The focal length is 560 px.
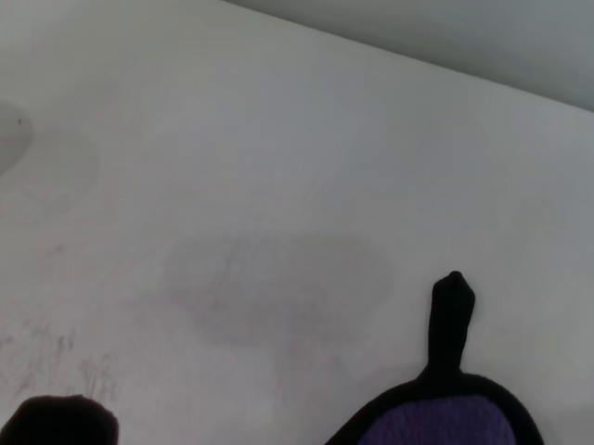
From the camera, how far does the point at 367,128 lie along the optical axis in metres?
0.37

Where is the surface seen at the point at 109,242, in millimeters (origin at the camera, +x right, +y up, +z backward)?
(-109, -11, -319)

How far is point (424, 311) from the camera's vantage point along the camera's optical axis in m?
0.29

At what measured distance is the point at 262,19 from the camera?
17.12 inches

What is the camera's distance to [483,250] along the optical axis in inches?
12.30

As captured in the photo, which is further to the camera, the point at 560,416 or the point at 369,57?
the point at 369,57

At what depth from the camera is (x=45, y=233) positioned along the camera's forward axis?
0.33 meters

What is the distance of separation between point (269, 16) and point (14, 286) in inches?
10.59

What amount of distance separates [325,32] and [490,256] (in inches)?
8.21

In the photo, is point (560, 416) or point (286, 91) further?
point (286, 91)

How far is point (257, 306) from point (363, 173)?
0.11 m

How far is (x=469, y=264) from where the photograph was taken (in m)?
0.31

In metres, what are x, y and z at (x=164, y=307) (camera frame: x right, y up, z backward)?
(-0.072, -0.043, -0.292)

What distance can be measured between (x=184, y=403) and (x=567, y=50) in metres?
0.32

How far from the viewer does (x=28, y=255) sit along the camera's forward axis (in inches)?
12.39

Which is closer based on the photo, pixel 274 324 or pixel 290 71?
pixel 274 324

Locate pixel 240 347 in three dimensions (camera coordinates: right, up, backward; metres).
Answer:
(-0.031, -0.061, -0.280)

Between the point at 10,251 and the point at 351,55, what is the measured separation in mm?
258

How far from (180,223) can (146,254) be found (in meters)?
0.03

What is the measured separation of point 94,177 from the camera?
349 mm

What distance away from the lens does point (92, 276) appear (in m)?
0.30
